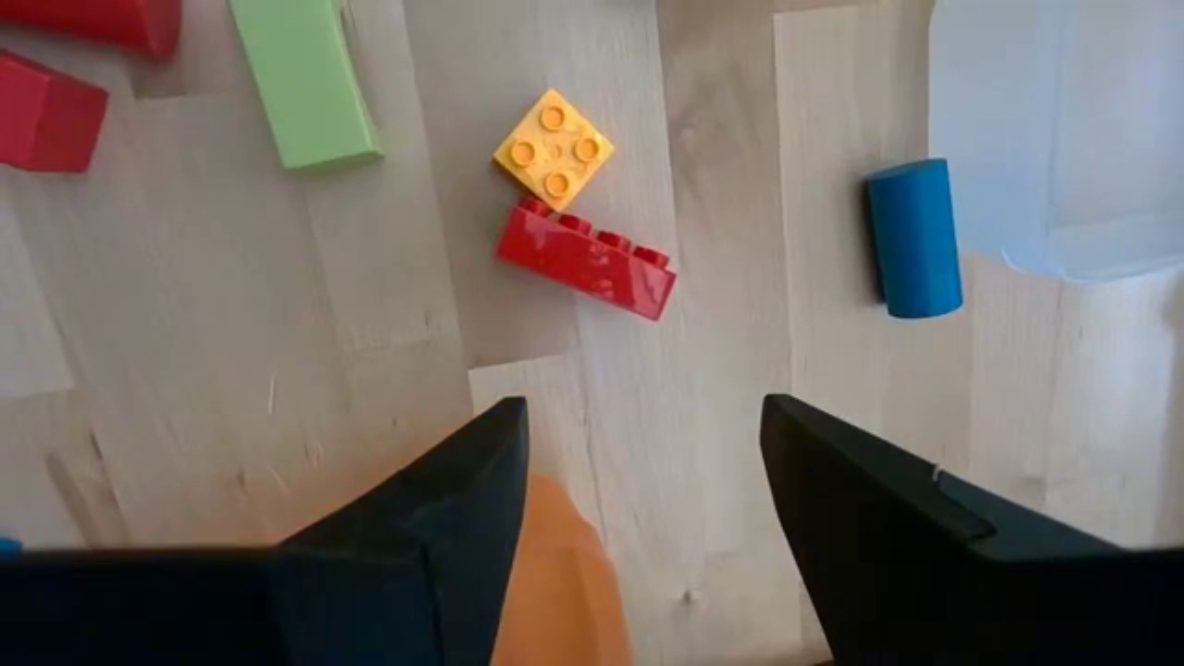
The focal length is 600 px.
Operator: Suppose the frame gets spun around a half turn. Would the yellow square block at (554, 150) then be to the right or left of the blue cylinder at (918, 235)?
Robot: right
Operator: If the arm picks up objects in order from the left of the image to the right, which does it grab first, the blue cylinder at (918, 235) or the red block at (583, 259)?
Robot: the red block
Operator: A graduated filter darkens the photo progressively toward its bottom edge. Which of the yellow square block at (554, 150) or the red block at (583, 259) gets darkened more?
Robot: the red block
